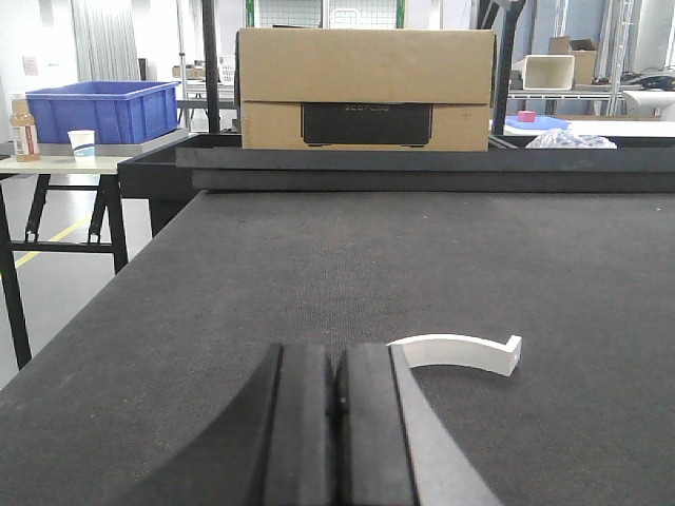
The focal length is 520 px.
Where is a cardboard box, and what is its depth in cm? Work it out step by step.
Location: (317, 89)
Endpoints: (240, 88), (491, 90)
Apparent span = √((491 − 240)² + (90 − 88)²) = 251 px
Real span ≈ 45.8 cm
Distance = focal length × real span ÷ apparent span = 520 × 45.8 ÷ 251 = 94.9 cm
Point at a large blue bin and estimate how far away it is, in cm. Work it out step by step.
Location: (128, 111)
Endpoints: (32, 112), (176, 112)
Apparent span = 176 − 32 = 144 px
Real span ≈ 44.0 cm
Distance = focal length × real span ÷ apparent span = 520 × 44.0 ÷ 144 = 158.9 cm
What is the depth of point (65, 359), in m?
0.439
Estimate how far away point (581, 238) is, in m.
0.726
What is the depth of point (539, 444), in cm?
34.2
